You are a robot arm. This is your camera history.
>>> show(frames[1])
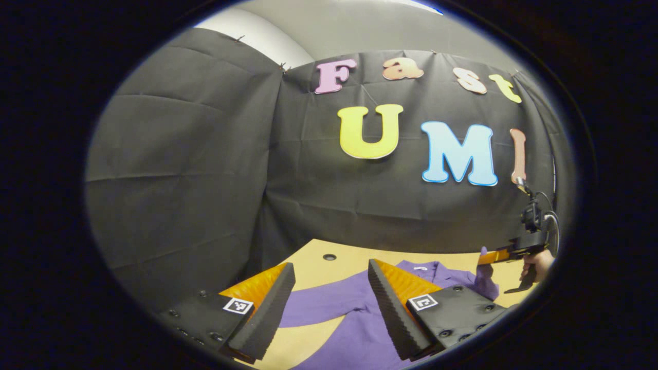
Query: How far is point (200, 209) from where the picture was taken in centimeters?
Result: 46.0 cm
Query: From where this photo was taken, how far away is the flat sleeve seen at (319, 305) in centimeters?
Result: 20.7 cm
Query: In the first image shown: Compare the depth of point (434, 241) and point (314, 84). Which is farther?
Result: point (314, 84)
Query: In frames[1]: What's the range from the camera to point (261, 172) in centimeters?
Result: 71.9 cm
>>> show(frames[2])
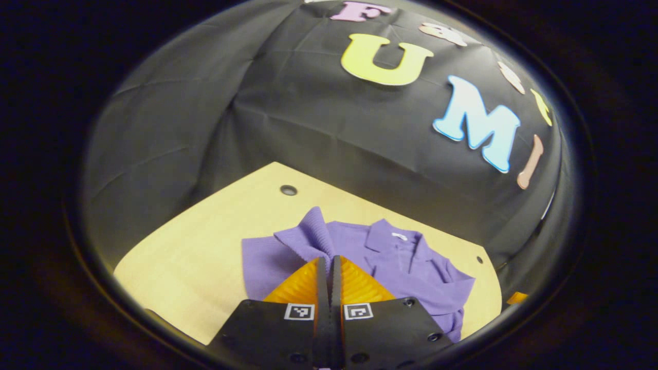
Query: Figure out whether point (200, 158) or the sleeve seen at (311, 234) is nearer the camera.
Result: the sleeve seen at (311, 234)
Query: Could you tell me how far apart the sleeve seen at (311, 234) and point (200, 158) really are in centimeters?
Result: 81.8 cm
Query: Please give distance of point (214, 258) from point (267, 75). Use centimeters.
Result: 78.1 cm
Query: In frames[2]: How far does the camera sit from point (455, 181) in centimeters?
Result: 42.7 cm
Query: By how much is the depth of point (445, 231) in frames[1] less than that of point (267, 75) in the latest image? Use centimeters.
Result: 10.1 cm
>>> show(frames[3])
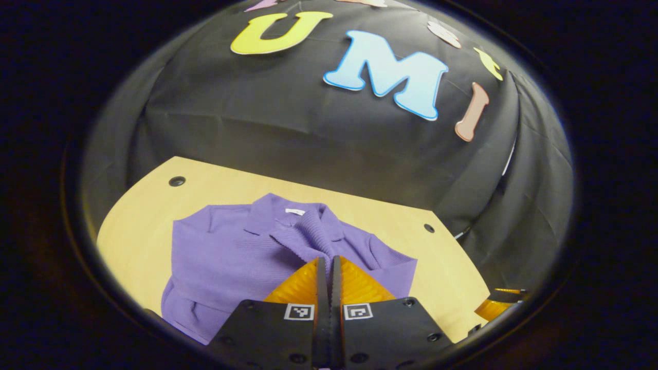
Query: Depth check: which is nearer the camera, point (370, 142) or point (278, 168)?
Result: point (370, 142)
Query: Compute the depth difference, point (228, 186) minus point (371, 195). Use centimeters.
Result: -15.9 cm
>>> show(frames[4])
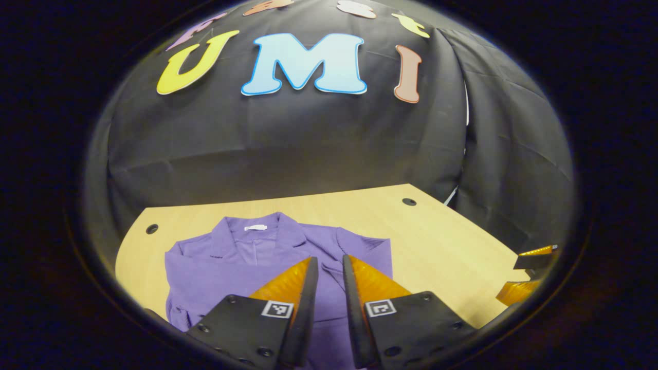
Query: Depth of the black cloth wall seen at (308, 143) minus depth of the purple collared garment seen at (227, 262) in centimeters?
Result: 16.4 cm
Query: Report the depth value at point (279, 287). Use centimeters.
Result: 8.0 cm
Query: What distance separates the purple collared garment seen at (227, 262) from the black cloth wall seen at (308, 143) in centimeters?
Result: 37.0 cm
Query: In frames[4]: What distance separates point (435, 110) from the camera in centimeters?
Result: 37.7 cm
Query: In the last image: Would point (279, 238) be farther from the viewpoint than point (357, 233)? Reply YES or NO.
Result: NO
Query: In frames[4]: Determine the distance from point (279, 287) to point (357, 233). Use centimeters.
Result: 36.1 cm
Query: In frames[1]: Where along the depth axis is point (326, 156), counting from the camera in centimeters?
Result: 59.0 cm
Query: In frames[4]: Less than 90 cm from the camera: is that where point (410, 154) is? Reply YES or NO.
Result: YES
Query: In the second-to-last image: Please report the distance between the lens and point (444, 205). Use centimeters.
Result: 52.3 cm
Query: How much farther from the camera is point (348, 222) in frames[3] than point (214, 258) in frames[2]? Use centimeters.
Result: 22.1 cm
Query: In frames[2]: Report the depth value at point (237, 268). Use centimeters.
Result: 23.7 cm
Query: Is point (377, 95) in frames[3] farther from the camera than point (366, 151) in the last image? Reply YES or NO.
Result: NO
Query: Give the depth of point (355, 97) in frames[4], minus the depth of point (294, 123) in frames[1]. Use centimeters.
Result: -30.4 cm
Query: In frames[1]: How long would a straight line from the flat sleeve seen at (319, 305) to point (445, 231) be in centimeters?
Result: 45.4 cm
